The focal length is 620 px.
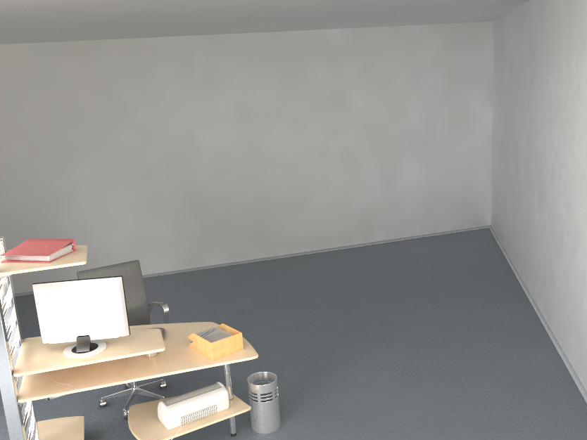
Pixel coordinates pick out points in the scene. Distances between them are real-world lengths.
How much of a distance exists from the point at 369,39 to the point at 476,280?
11.6ft

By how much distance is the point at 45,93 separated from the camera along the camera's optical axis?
739 centimetres

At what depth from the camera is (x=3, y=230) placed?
7526mm

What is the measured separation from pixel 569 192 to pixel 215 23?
12.5ft

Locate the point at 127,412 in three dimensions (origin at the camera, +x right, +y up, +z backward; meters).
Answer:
(-1.23, -1.43, -4.57)

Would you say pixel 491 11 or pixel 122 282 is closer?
pixel 122 282

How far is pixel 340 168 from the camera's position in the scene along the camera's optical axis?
8666mm

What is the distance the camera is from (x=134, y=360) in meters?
3.87

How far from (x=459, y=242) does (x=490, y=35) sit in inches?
117

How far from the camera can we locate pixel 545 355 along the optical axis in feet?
17.1

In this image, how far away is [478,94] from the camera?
9079 mm

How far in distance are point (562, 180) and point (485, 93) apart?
430 centimetres

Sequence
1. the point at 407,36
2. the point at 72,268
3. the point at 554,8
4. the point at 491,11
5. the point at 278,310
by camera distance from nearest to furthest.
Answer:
1. the point at 554,8
2. the point at 278,310
3. the point at 491,11
4. the point at 72,268
5. the point at 407,36

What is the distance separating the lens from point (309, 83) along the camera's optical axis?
27.3 ft

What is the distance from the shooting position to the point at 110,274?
4870 millimetres

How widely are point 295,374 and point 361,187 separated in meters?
4.18

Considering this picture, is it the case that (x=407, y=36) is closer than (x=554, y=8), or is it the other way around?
(x=554, y=8)

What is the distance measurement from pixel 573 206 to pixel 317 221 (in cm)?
432

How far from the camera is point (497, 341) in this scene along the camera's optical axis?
5.53 metres

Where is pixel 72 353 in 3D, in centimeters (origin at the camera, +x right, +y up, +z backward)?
(-129, -78, -362)

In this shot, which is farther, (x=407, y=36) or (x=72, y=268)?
(x=407, y=36)

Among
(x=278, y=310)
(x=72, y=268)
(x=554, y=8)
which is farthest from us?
(x=72, y=268)

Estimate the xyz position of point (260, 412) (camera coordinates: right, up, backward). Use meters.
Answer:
(-0.23, -1.32, -4.26)
